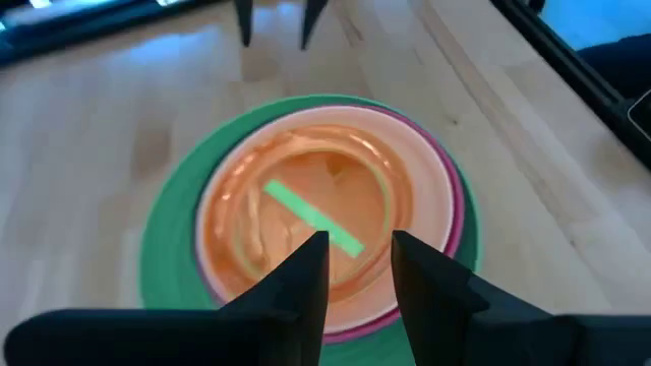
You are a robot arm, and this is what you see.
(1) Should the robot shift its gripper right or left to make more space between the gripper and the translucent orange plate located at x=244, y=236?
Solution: Right.
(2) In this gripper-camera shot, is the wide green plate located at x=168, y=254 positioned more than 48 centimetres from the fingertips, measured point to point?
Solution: No.
